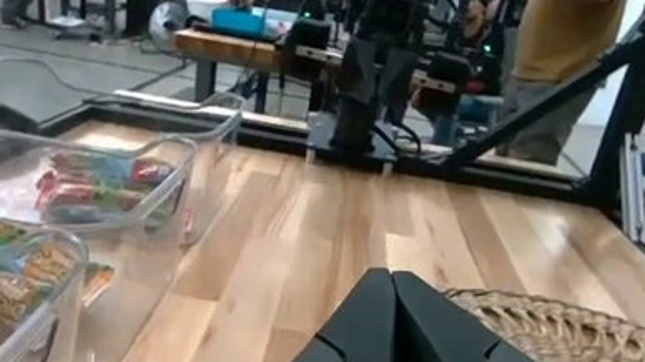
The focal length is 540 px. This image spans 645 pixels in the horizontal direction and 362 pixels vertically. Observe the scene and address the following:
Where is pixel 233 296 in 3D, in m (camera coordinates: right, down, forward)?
(-0.068, 0.089, 0.414)

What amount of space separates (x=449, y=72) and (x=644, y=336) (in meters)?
0.311

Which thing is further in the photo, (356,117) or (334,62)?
(356,117)

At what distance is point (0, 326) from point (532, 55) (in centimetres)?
194.7

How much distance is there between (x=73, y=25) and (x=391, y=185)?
485.2cm

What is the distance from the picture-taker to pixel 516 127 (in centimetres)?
77.5

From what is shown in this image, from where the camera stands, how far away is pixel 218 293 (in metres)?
0.416

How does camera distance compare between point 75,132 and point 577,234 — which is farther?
point 75,132

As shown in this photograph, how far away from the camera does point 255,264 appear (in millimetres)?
465

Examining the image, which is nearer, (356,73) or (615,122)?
(356,73)

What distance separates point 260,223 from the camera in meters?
0.541

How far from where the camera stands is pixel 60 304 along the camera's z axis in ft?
0.812

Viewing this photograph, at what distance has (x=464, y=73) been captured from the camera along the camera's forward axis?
56.5cm

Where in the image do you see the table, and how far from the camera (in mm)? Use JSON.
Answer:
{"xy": [296, 234], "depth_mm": 529}

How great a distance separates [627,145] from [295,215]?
461 mm

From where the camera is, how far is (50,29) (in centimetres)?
488.6

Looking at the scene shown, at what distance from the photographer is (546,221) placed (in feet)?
2.182

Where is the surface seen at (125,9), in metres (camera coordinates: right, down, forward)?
(-1.718, -1.502, 4.859)
